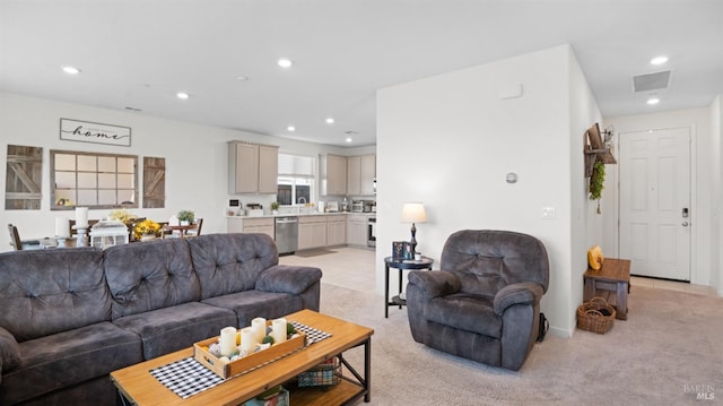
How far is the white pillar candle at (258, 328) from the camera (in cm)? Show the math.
Edge pixels: (258, 317), (258, 342)
True size ≈ 13.7 cm
Apparent size = 342 - 317 = 25 px
Focal length ≈ 360 px
Depth = focal length × true size / apparent size = 360 × 13.7 / 25 = 197.3 cm
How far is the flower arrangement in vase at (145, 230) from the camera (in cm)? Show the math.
Edge pixels: (133, 229), (161, 229)
True size ≈ 30.7 cm
Apparent size = 161 - 133 = 28 px
Depth = focal length × true size / apparent size = 360 × 30.7 / 28 = 394.7 cm
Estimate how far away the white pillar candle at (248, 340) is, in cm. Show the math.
Edge pixels: (249, 326), (248, 354)
True size ≈ 14.1 cm
Apparent size = √((249 - 248)² + (354 - 326)²) = 28 px
Depth = focal length × true size / apparent size = 360 × 14.1 / 28 = 181.3 cm
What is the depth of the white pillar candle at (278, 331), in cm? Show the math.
Edge pixels: (279, 318), (278, 343)
True size ≈ 13.6 cm
Apparent size = √((279 - 278)² + (343 - 318)²) = 25 px
Depth = focal length × true size / apparent size = 360 × 13.6 / 25 = 195.8 cm
